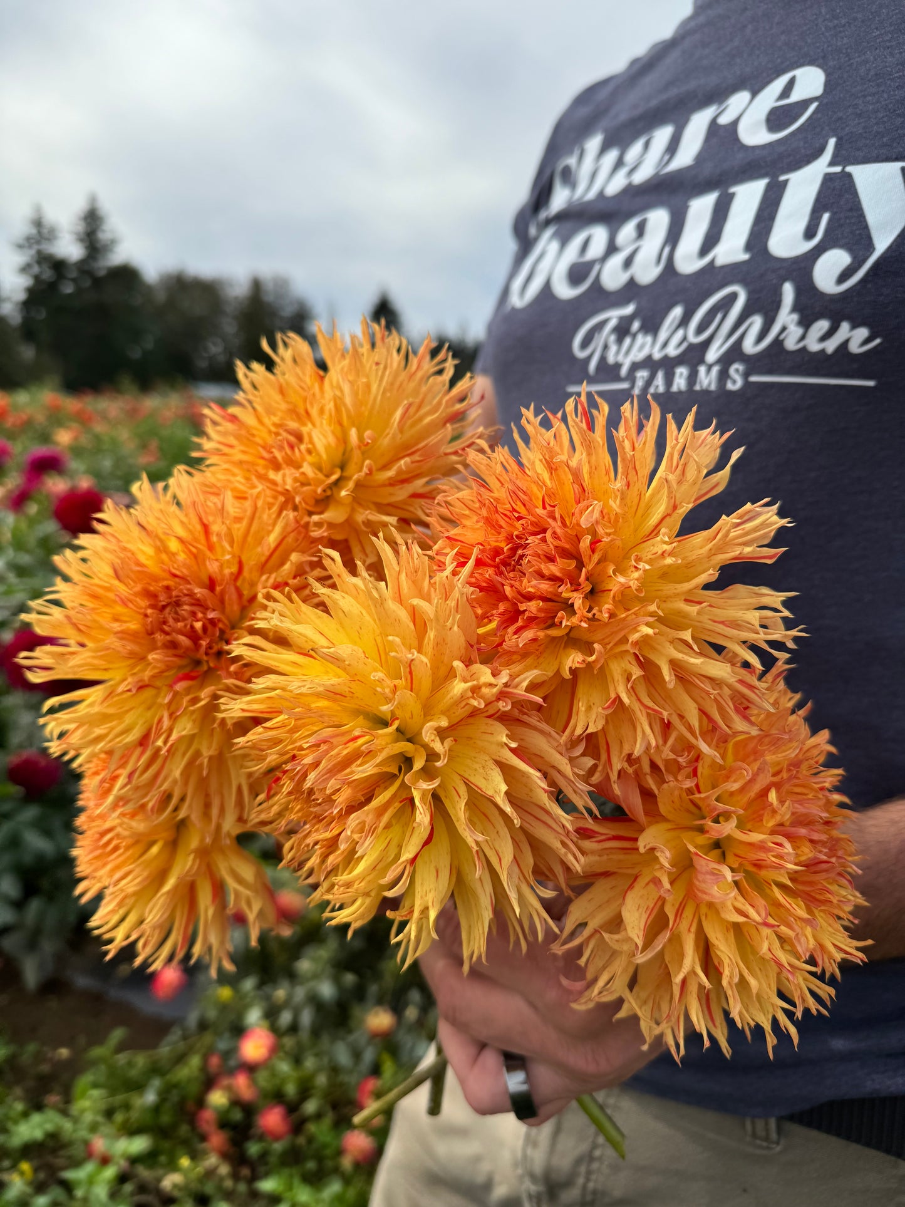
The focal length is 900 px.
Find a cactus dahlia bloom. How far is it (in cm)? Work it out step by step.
Pixel: (407, 756)
Opposite edges: (320, 589), (515, 937)
Size in pixels = √((515 − 320)² + (937 − 589)²) = 399 px
True size ≈ 15.8 cm
Depth = focal length × true size / size in pixels = 900 × 15.8 / 399 = 35.6 cm
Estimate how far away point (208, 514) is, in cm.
42.7
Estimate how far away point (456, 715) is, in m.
0.350
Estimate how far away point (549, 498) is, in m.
0.366
